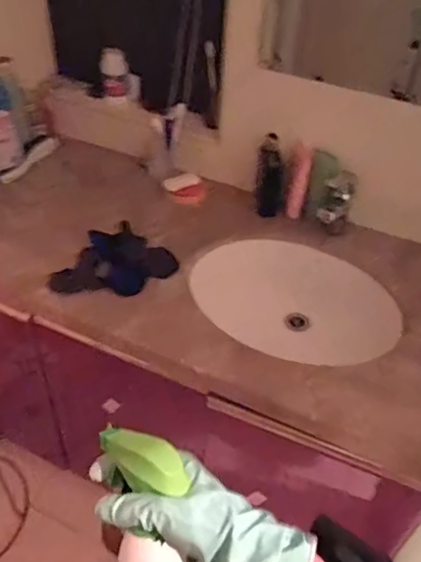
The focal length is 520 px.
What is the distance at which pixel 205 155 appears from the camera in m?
1.353

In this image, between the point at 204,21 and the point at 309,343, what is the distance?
80.1cm

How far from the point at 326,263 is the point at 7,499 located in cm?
110.2

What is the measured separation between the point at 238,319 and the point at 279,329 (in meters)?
0.112

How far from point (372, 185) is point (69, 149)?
40.46 inches

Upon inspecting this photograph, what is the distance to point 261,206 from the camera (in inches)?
50.53

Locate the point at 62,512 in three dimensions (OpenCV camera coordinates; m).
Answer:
(-0.416, 0.648, 1.466)

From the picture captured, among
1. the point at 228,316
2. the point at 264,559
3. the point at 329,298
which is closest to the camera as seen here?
the point at 264,559

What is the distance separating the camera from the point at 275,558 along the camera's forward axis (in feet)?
1.226

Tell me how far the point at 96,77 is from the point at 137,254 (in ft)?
2.184

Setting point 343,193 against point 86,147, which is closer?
point 343,193

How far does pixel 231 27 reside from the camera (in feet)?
3.800

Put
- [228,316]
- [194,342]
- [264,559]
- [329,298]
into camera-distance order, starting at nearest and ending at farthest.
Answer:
[264,559], [194,342], [329,298], [228,316]

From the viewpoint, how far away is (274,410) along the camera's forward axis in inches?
34.17

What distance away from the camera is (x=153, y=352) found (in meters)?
0.961

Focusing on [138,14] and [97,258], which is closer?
[97,258]

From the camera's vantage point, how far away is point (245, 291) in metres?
1.326

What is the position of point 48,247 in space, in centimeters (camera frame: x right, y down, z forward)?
(-36.9, -7.7, 119.5)

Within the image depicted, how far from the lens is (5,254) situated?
1.170 meters

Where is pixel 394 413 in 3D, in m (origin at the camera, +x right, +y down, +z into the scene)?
(0.309, 0.222, 0.867)

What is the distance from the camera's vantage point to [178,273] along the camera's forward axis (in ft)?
3.346

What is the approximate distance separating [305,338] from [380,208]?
78.9cm
